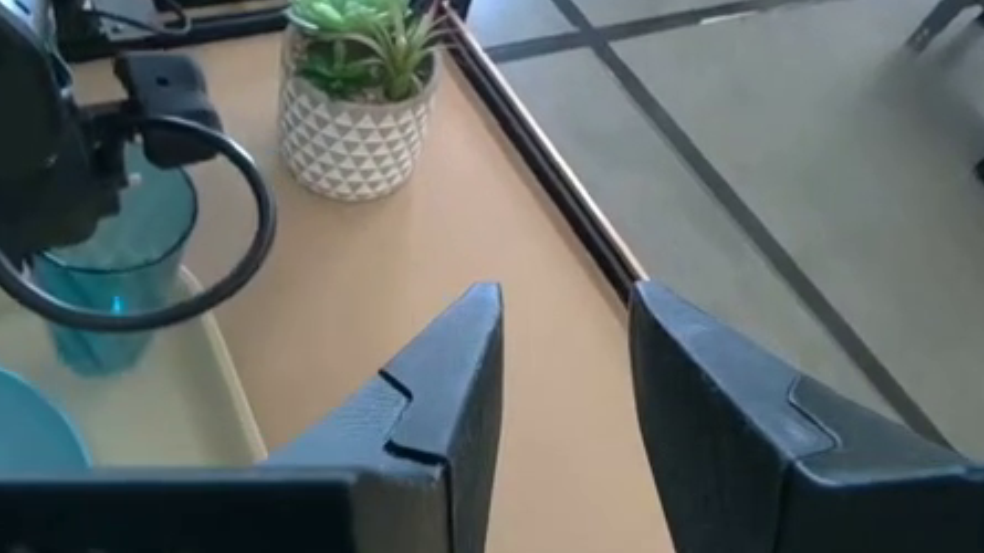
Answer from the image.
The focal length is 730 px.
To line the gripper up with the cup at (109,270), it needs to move 23.9 centimetres left.
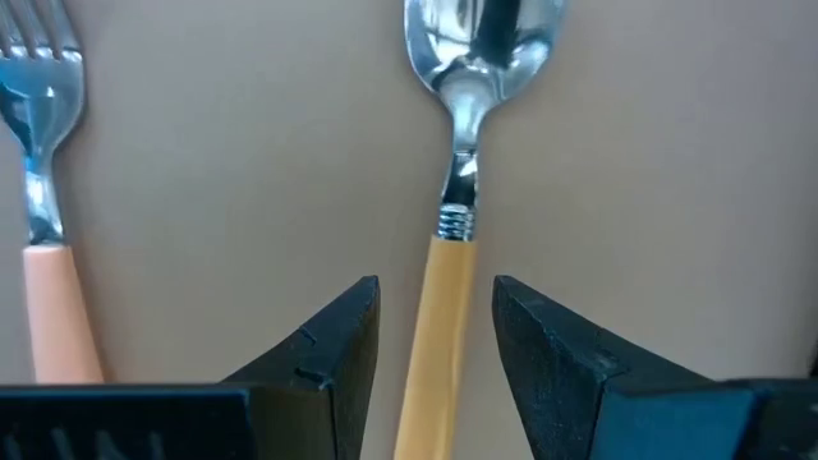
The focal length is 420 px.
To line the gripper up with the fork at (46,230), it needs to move 11.4 centimetres left.
